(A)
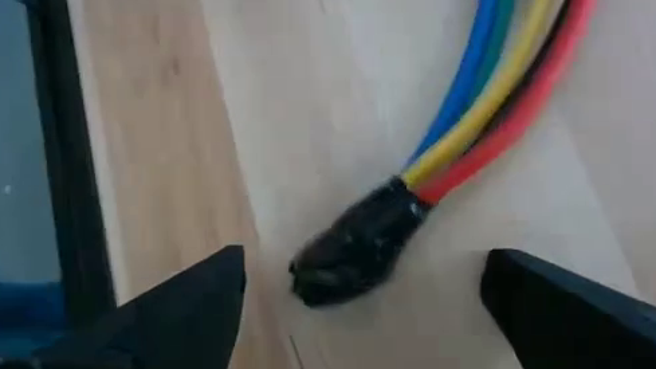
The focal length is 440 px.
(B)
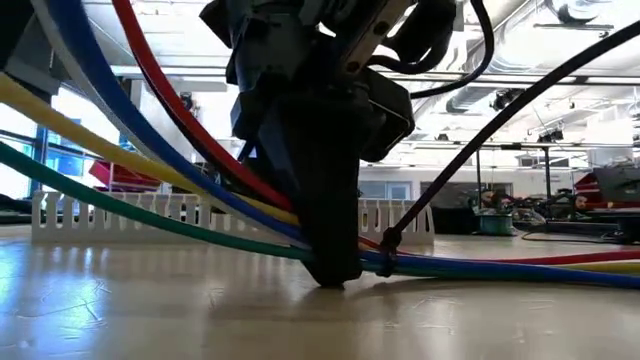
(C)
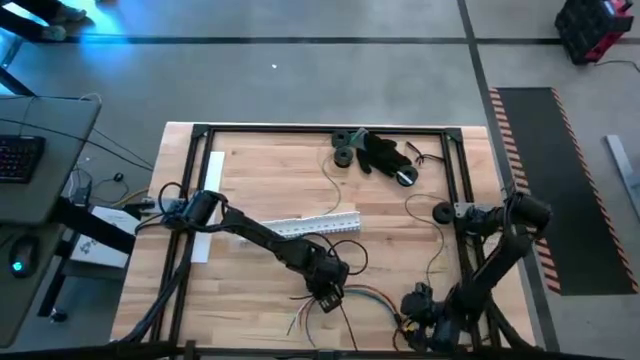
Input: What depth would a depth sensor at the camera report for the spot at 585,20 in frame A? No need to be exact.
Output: It's roughly 0.10 meters from the lens.
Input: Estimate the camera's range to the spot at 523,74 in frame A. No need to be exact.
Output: Roughly 0.10 meters from the viewpoint.
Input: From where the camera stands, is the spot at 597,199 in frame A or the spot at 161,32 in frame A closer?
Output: The spot at 597,199 in frame A is nearer the lens.
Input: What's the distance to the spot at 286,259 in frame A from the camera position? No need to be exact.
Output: Roughly 0.11 meters.
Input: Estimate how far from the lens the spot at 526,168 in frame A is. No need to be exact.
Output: 0.10 meters or so.
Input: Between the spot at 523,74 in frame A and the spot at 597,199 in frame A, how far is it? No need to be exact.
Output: That's roughly 0.03 meters.
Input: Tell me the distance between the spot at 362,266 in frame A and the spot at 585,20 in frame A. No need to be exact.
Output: About 0.08 meters, straight-line.
